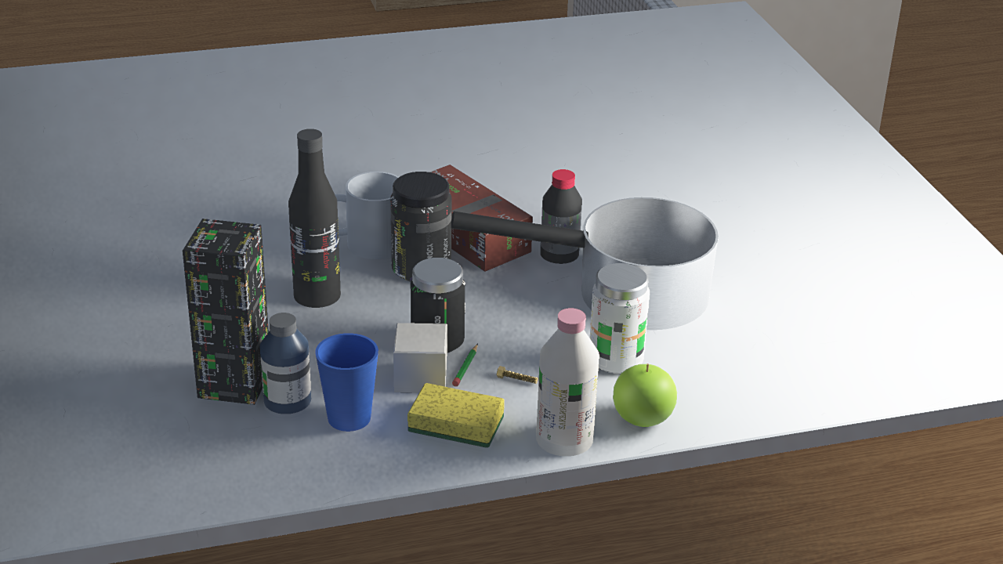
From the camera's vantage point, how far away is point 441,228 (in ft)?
6.563

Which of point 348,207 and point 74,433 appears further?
point 348,207

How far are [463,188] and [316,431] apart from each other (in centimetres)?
49.0

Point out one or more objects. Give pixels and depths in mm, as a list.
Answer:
- box [226,309]: 1746 mm
- bottle [285,366]: 1766 mm

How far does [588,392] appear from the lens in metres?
1.712

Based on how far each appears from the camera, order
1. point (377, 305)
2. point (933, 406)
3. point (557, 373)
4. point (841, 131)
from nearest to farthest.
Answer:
point (557, 373) → point (933, 406) → point (377, 305) → point (841, 131)

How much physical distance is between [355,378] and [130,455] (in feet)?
0.863

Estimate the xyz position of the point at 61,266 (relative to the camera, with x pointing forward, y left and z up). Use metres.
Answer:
(2.052, 0.575, 0.020)

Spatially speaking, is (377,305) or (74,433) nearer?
(74,433)

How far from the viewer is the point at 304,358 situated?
177.7cm

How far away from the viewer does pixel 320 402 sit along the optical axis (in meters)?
1.823

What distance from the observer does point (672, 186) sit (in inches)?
89.33

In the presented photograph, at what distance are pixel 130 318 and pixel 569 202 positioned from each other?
57.7 centimetres

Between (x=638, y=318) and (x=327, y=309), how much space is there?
15.96 inches

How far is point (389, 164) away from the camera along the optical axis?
7.557ft

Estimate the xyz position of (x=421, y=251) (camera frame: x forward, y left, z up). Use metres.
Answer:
(2.006, 0.102, 0.040)

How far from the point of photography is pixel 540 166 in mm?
2310

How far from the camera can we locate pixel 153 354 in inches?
74.57
